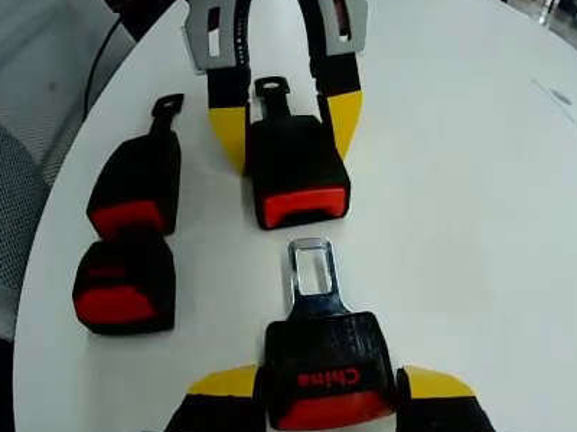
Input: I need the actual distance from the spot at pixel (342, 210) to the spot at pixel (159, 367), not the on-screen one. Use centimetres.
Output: 12.7 cm
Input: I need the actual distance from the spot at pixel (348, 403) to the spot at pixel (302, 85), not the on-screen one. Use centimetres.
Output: 25.9 cm
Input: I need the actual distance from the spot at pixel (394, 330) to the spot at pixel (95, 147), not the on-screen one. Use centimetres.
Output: 27.7 cm
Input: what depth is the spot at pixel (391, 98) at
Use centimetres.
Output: 26.8 cm
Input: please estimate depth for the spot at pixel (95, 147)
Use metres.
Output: 0.236 m
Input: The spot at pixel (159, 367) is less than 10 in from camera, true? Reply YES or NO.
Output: YES
